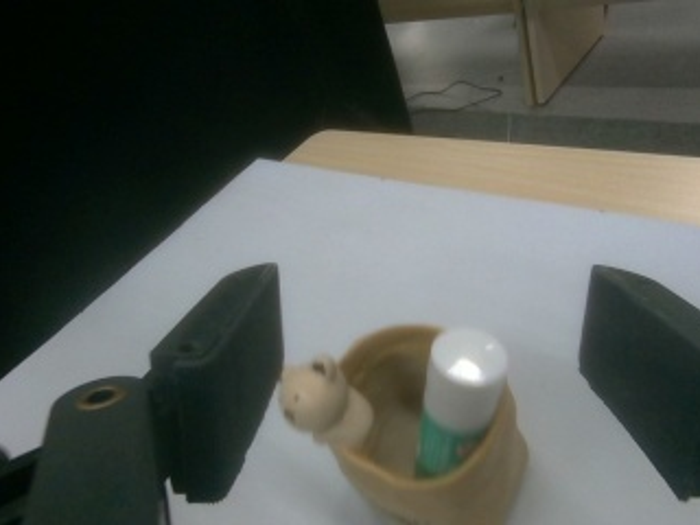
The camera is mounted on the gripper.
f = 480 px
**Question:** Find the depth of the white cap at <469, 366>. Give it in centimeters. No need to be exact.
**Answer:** 16 centimeters

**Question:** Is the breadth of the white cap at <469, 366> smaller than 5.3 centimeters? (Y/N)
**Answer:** Y

